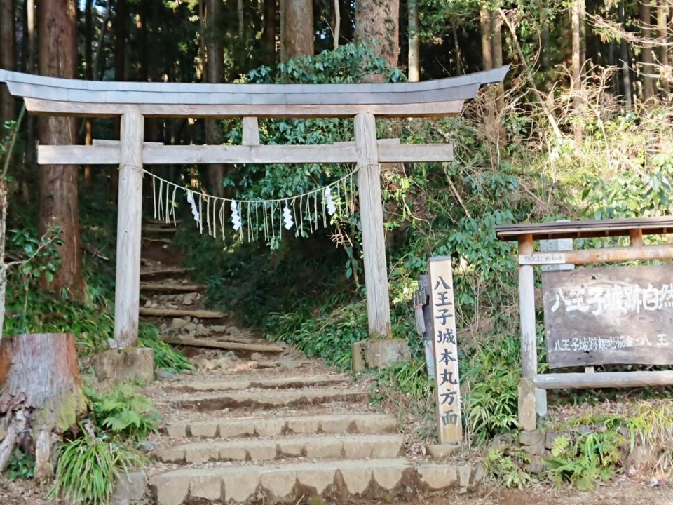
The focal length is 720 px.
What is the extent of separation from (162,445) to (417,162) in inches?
178

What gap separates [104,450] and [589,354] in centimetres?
441

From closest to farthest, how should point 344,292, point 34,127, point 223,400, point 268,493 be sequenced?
point 268,493
point 223,400
point 344,292
point 34,127

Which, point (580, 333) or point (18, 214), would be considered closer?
point (580, 333)

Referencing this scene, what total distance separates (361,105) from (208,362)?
157 inches

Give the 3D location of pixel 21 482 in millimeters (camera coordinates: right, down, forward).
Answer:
(-2545, 1859, 5960)

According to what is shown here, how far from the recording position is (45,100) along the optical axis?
26.6 feet

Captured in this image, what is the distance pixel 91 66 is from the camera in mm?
20015

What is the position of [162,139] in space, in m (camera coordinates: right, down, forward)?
(-5.69, -3.68, 23.82)

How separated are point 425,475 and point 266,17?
1430 cm

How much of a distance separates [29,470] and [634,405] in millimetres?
5374

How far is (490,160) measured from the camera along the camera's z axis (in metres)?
11.1

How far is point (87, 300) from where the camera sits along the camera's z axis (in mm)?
10330

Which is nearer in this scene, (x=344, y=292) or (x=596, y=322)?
(x=596, y=322)

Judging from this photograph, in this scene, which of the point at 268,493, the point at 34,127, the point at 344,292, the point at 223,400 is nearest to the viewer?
the point at 268,493

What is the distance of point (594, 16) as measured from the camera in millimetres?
12535

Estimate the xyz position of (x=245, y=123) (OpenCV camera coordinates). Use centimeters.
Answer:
(-111, -157, 878)

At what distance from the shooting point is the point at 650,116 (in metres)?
11.7

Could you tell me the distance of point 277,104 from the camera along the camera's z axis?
860cm

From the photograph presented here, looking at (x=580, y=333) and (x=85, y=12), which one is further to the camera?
(x=85, y=12)

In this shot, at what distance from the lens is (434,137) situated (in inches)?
444

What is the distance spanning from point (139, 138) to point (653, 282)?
230 inches

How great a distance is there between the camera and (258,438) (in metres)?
6.85
